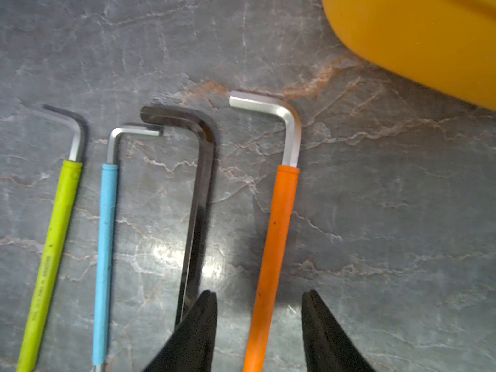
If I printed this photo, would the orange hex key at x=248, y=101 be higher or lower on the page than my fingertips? Higher
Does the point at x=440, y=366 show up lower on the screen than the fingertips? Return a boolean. True
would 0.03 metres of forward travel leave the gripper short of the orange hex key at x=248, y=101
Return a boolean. True
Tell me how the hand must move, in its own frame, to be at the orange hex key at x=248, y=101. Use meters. Left: 0.005 metres, up: 0.075 metres, forward: 0.056 metres
